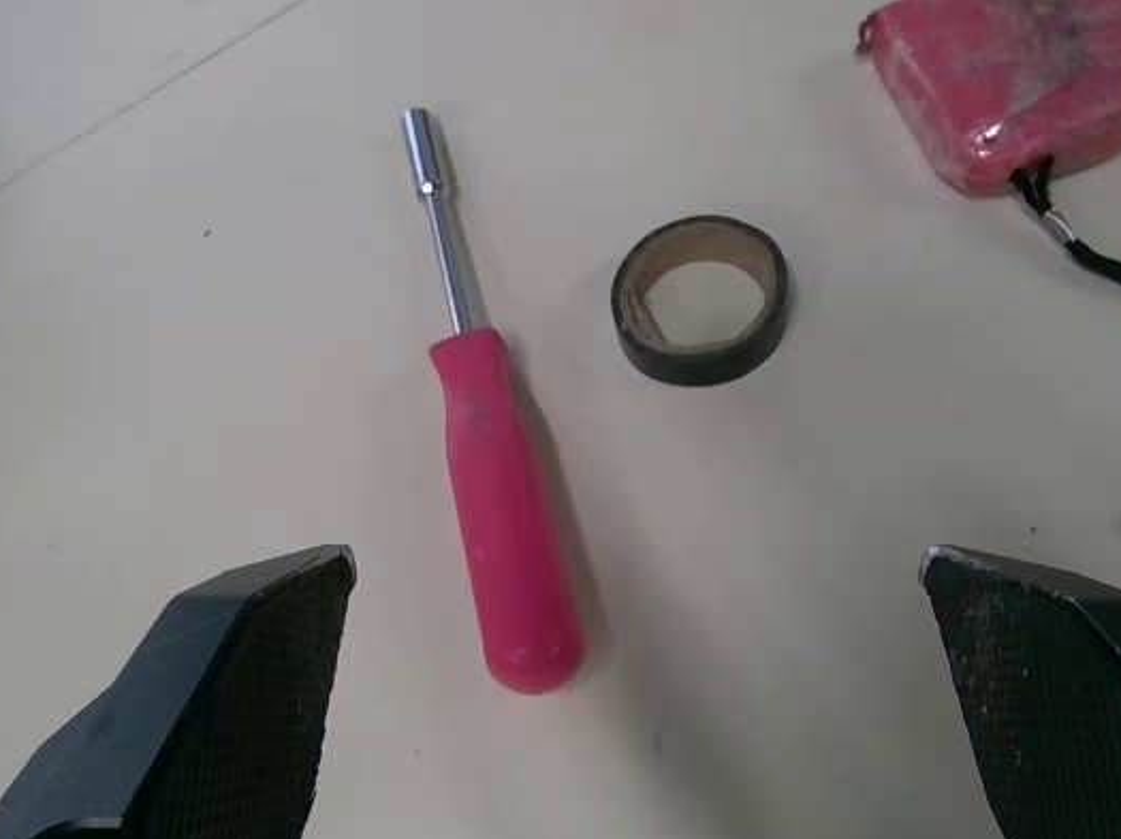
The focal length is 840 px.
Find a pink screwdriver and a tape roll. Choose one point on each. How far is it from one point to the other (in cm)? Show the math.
Pink screwdriver: pixel (513, 553), depth ≈ 17.9 cm
Tape roll: pixel (709, 238), depth ≈ 20.8 cm
Gap across the image ≈ 9.0 cm
Depth gap = 20.8 − 17.9 = 2.9 cm
Distance = √(gap across the image² + depth gap²) = √(9.0² + 2.9²) = 9.5 cm
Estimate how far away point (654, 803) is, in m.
0.167
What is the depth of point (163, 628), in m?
0.071
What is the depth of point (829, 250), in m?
0.208
